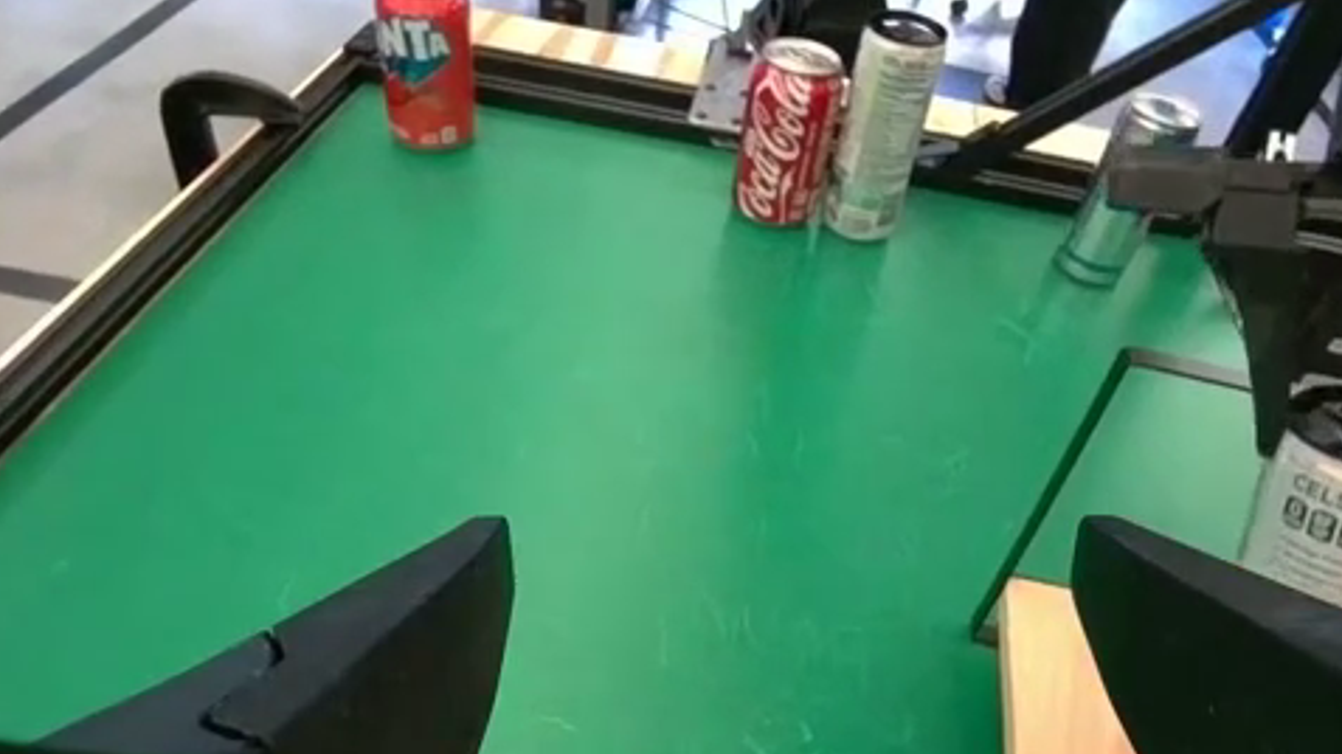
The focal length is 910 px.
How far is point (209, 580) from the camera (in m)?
0.41
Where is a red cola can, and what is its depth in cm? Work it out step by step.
Pixel: (800, 82)
Endpoints: (768, 222), (807, 40)
Size in pixels = sqrt((807 - 768)**2 + (222 - 40)**2) = 186 px
Physical size ~ 12.7 cm
Depth = focal length * physical size / size in pixels = 910 * 12.7 / 186 = 62.1 cm
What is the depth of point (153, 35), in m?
2.49
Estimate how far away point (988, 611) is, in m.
0.45
